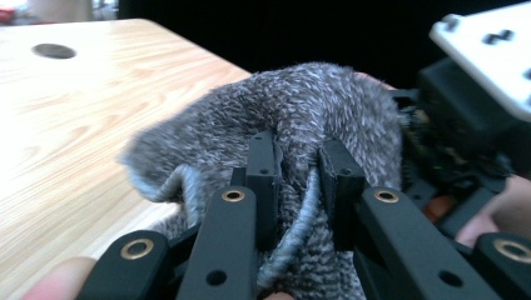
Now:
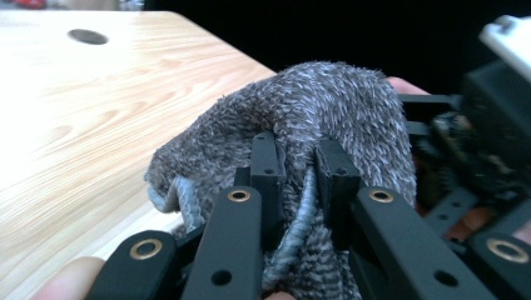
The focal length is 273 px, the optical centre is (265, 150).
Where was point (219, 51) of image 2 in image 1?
[193, 57]
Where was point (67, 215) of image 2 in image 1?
[39, 238]
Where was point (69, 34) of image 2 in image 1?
[34, 50]
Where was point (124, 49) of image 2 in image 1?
[94, 61]
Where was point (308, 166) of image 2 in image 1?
moved
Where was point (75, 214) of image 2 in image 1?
[48, 236]
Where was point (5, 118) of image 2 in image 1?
out of view
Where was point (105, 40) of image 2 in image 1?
[73, 54]
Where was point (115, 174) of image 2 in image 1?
[89, 191]
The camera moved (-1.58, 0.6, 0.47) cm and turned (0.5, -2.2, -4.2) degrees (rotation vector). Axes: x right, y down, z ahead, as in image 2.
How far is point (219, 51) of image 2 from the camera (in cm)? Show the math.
Same point in image 1: (193, 57)
Lens distortion: small
Corrected for the turn = (193, 57) rotated by (-0.5, 2.2, 4.2) degrees = (211, 56)
Disparity in x = 211 - 219 = -8 px, too small to triangulate
Estimated depth ≈ 52.2 cm
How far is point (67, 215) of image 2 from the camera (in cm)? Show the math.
Same point in image 1: (39, 238)
Lens distortion: small
Corrected for the turn = (39, 238) rotated by (-0.5, 2.2, 4.2) degrees = (50, 222)
Disparity in x = 50 - 67 = -17 px
Pixels from centre = 50 - 265 = -215 px
Depth = (focal length · move right - pixels from centre · move ahead) / disparity = (273 · (-1.58) - (-215) · 0.47) / (-17) = (-431.34 - (-101.05)) / (-17) = -330.29 / (-17) = 19.4 cm
